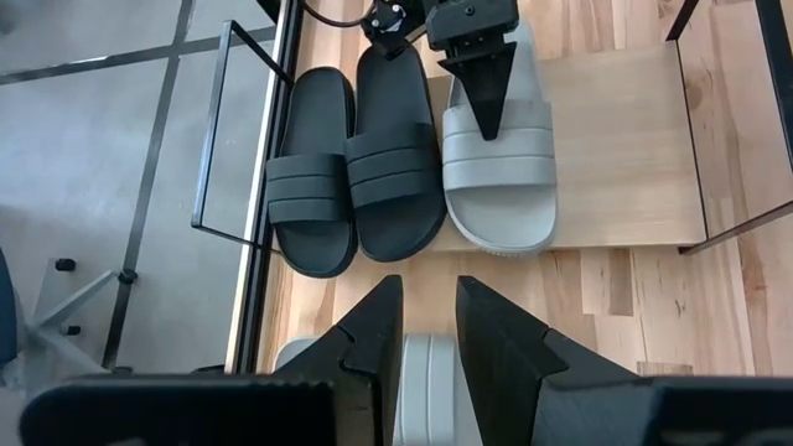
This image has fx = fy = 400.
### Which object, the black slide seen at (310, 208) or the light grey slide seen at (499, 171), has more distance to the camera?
The black slide

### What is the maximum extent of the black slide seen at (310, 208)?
~9.3 inches

